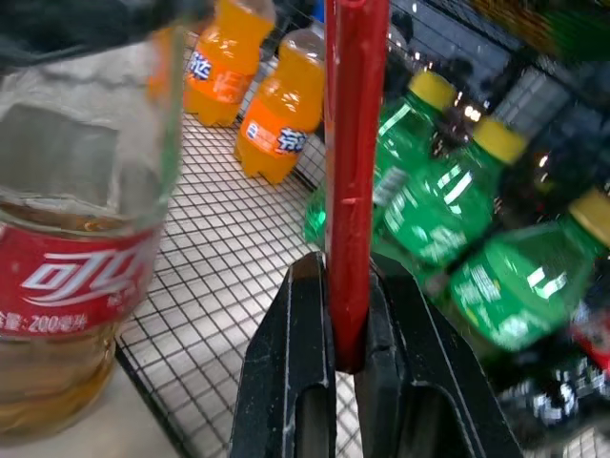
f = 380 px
[request] How distant is the surface at (x=218, y=52) from the surface at (x=301, y=47) (cm)? Roughly is fine. Return JSON.
[reply] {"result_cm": 9}
[request] Need depth of the surface at (x=424, y=346) from the camera. In cm, please. Roughly is fine. Return JSON.
[reply] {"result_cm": 6}
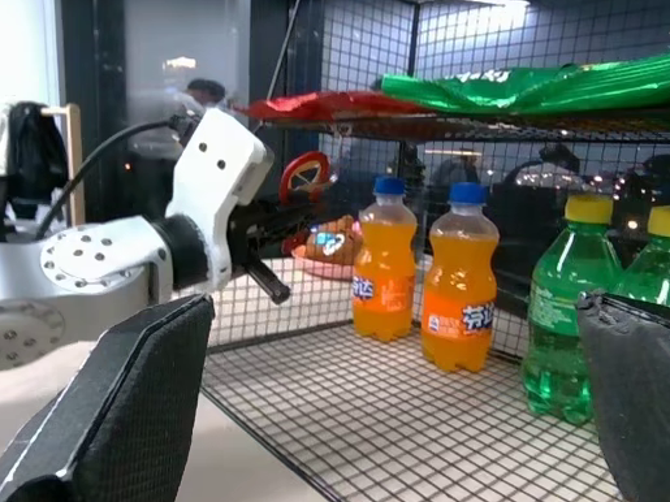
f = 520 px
[request] How distant is the surface at (x=449, y=420) from the surface at (x=318, y=394) (cm)? Roughly is fine. Return JSON.
[reply] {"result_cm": 10}
[request] Need depth of the surface at (x=514, y=453) from the camera. In cm, please. Roughly is fine. Return JSON.
[reply] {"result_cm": 31}
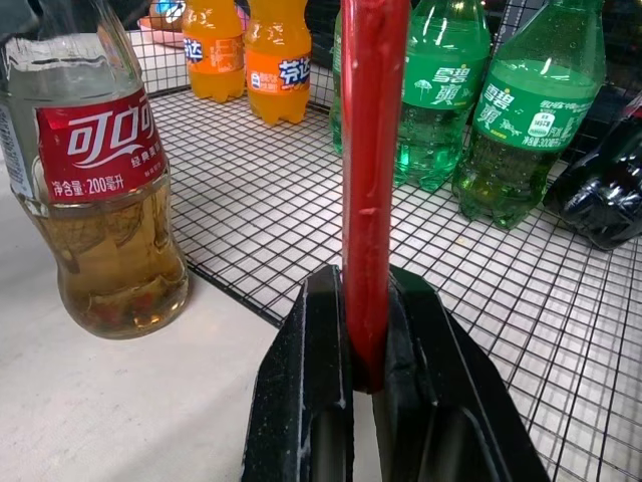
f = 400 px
[request] How distant is the surface at (x=566, y=106) from the surface at (x=82, y=394) (cm)? Roughly is fine. Return JSON.
[reply] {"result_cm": 28}
[request] Need depth of the surface at (x=537, y=377) from the camera. In cm, please. Roughly is fine. Return JSON.
[reply] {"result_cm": 19}
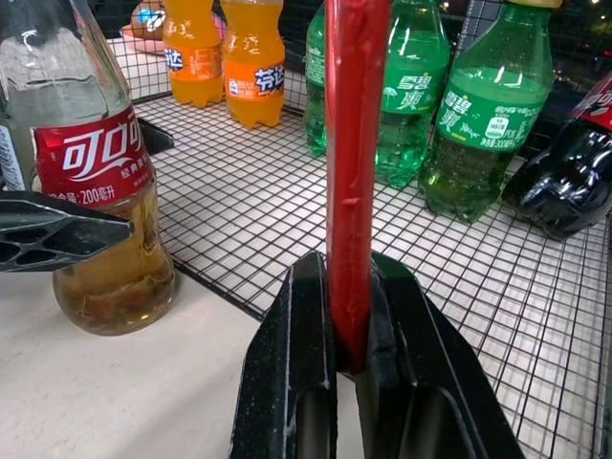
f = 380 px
[request] How distant is the surface at (x=175, y=133) from the surface at (x=497, y=142) (cm)? Roughly is fine. Return JSON.
[reply] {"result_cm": 29}
[request] Need depth of the surface at (x=360, y=376) from the camera. In cm, please. Roughly is fine. Return JSON.
[reply] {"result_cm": 7}
